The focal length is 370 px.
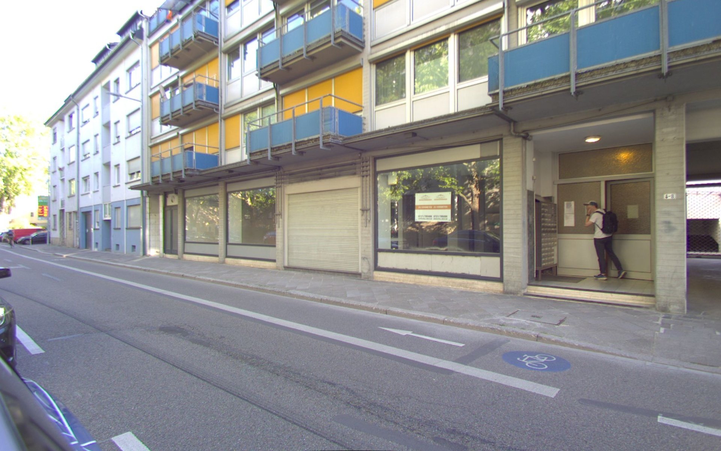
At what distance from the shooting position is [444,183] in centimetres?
1468

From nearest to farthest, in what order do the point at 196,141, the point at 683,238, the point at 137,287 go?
the point at 683,238 → the point at 137,287 → the point at 196,141

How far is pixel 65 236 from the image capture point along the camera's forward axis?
3471 cm

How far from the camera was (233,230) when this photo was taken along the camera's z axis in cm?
1601

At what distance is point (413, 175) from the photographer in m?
10.9

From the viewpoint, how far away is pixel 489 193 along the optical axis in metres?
16.3

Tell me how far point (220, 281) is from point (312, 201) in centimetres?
369

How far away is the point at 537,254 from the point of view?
8.19 metres

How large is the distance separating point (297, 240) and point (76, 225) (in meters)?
30.5

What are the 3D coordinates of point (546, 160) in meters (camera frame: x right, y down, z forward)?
(4.86, -1.58, 9.52)

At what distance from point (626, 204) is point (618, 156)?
1.11 m

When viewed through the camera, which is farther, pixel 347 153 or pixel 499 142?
pixel 347 153

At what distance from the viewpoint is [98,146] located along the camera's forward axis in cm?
2776

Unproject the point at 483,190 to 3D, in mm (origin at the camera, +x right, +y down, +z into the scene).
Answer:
(5449, -1384, 15870)

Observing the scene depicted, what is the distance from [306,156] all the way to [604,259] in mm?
8091

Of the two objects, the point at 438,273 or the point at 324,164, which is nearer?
the point at 438,273

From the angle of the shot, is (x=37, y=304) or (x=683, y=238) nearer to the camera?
(x=683, y=238)

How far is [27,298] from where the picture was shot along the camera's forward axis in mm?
8694

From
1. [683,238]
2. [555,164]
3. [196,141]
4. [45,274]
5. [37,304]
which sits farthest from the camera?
[196,141]

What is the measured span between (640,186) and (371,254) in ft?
21.5

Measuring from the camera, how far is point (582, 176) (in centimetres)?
919

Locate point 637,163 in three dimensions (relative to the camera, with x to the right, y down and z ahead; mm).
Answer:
(6388, -1333, 8481)

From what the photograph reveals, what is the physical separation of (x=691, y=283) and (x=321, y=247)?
28.7 feet
